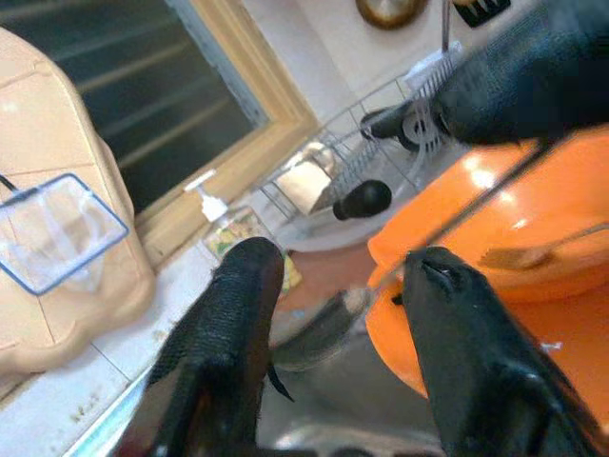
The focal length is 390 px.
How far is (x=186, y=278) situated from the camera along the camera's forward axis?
548 mm

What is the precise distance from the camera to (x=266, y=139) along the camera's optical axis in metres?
0.739

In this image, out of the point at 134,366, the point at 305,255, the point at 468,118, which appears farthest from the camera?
the point at 305,255

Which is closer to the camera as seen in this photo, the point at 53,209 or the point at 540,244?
the point at 540,244

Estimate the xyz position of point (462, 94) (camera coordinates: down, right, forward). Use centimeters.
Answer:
(-3.2, 3.7, 9.1)

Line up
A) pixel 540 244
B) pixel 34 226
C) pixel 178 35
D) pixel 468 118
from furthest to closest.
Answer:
pixel 178 35 > pixel 34 226 > pixel 540 244 > pixel 468 118

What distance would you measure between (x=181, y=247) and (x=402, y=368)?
41.6 cm

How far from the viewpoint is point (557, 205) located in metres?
0.282

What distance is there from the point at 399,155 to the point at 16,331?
53.4 cm

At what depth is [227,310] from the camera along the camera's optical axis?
0.068 meters

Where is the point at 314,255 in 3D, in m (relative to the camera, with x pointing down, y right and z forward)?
(0.037, 0.010, 0.546)

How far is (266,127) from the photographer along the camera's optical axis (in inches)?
30.90

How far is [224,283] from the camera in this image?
0.250 feet

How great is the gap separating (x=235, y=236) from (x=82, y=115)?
11.16 inches

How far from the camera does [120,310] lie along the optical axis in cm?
46.9

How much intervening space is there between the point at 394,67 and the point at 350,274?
57.2 centimetres

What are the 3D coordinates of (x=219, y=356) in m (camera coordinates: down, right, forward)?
(0.020, -0.014, 0.061)

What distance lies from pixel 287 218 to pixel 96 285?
31.0cm

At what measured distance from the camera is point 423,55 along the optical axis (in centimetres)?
78.5

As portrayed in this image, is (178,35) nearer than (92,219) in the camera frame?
No

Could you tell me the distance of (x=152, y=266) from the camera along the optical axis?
527 mm

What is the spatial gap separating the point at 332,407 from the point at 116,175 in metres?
0.417
